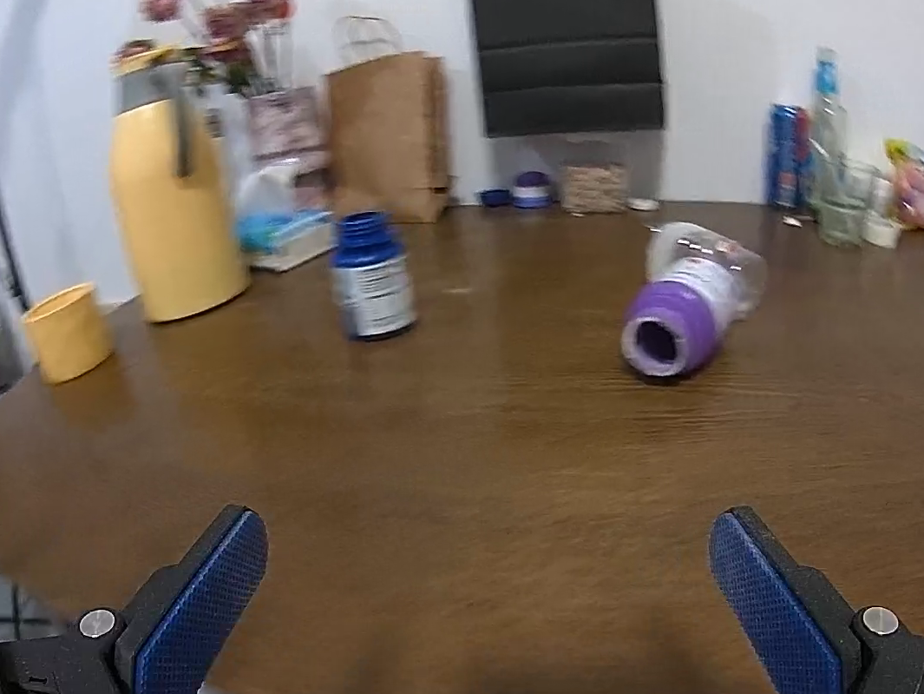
> If this photo were mirrored horizontally, which would appear on the right, the yellow cup or the blue bottle at (374, 297)?
The yellow cup.
> Starting at the blue bottle at (374, 297) in the picture, which direction, right or left, leads horizontally to the yellow cup?
Left.
